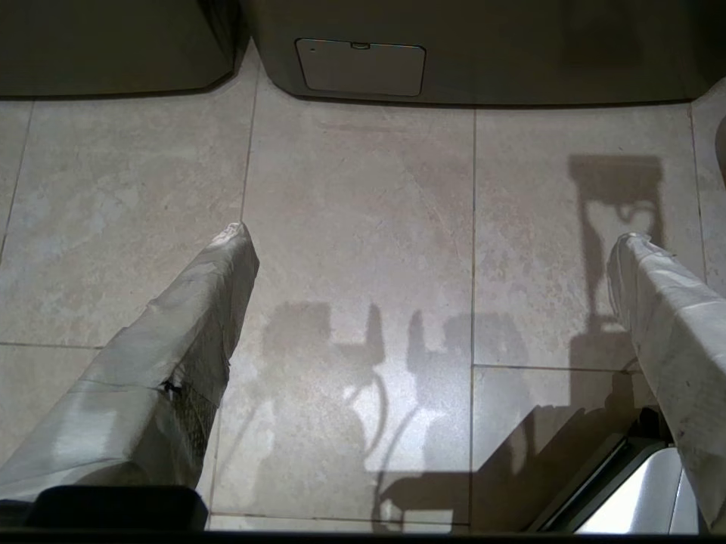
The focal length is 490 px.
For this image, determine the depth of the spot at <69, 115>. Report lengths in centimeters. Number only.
73.6
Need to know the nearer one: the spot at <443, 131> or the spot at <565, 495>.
spot at <565, 495>
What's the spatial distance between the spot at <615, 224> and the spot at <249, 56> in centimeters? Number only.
60.2
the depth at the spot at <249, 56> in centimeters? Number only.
75.8
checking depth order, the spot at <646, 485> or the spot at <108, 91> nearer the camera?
spot at <646, 485>
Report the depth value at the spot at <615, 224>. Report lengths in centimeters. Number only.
68.0
